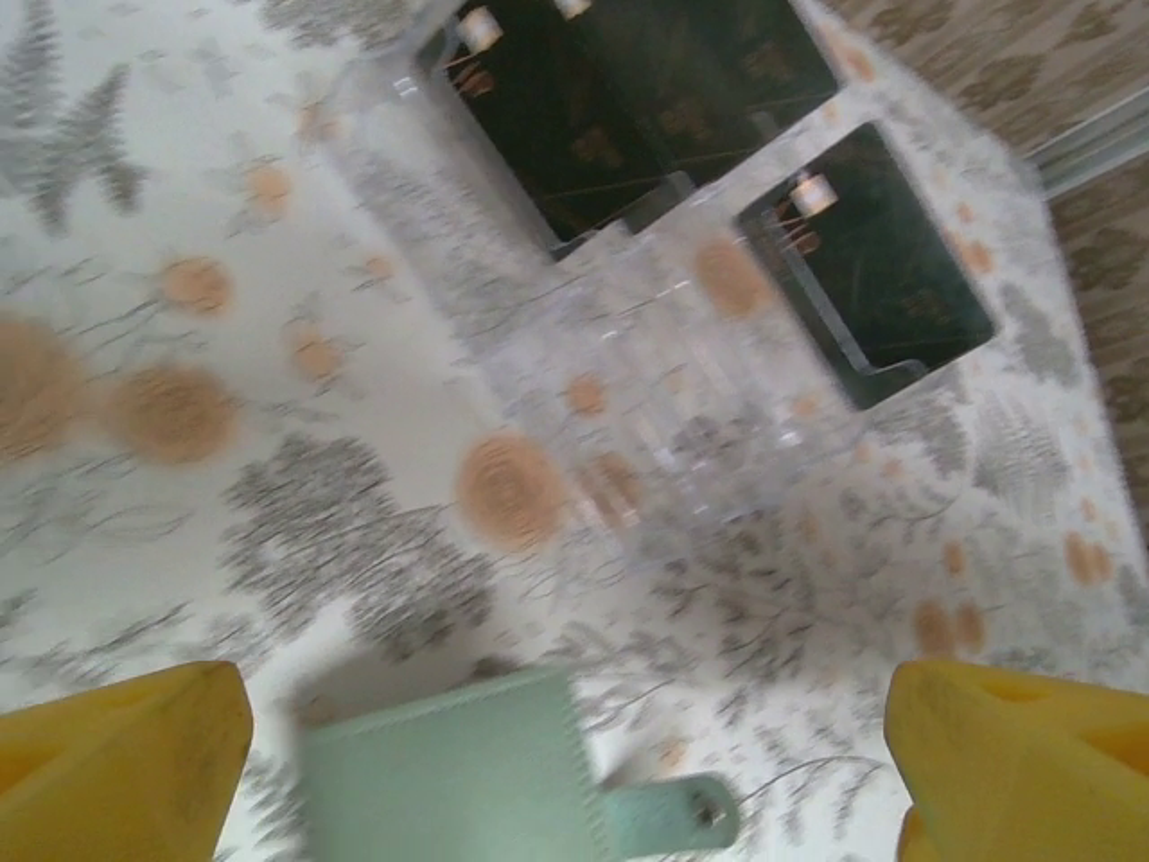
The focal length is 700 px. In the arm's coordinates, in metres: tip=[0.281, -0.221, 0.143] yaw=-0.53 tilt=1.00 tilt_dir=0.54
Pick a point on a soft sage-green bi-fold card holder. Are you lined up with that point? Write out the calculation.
Soft sage-green bi-fold card holder: pixel (473, 773)
Where the gripper would land, going straight down: (313, 699)
Offset right in the image ≈ 0.040 m
Offset up in the image ≈ -0.018 m
Image right, in the arm's axes = (cos(yaw), sin(yaw)) = (cos(-0.53), sin(-0.53)) = (0.863, -0.506)
Image up, in the arm's axes = (-sin(yaw), cos(yaw)) = (0.506, 0.863)
Move = offset right × image right + offset up × image up = 0.040 × (0.863, -0.506) + (-0.018) × (0.506, 0.863) = (0.025, -0.036) m
New position = tip + move = (0.281, -0.221) + (0.025, -0.036) = (0.306, -0.257) m
Length of the move = √(0.025² + (-0.036)²) = 0.044 m
Lined up (within 0.02 m)? 0.044 ≥ 0.02, so no
